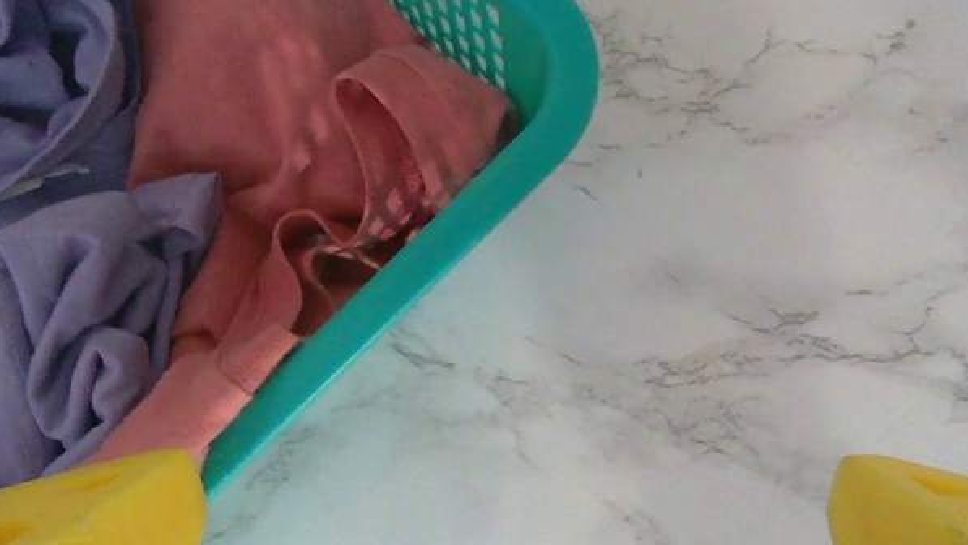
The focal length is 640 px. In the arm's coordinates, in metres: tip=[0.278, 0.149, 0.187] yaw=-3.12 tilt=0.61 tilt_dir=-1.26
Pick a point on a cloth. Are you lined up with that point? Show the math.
Cloth: pixel (67, 72)
Going straight down, the gripper lands at: (602, 388)
Error right in the picture ≈ -0.198 m
Error up in the picture ≈ 0.122 m
Picture right, in the arm's axes = (cos(yaw), sin(yaw)) = (cos(-3.12), sin(-3.12)) = (-1.000, -0.022)
Picture up, in the arm's axes = (-sin(yaw), cos(yaw)) = (0.022, -1.000)
Move = error right × picture right + error up × picture up = -0.198 × (-1.000, -0.022) + 0.122 × (0.022, -1.000) = (0.201, -0.118) m
New position = tip + move = (0.278, 0.149) + (0.201, -0.118) = (0.479, 0.031) m
Distance to move = √(0.201² + (-0.118)²) = 0.233 m
Lined up (within 0.02 m)? 0.233 ≥ 0.02, so no
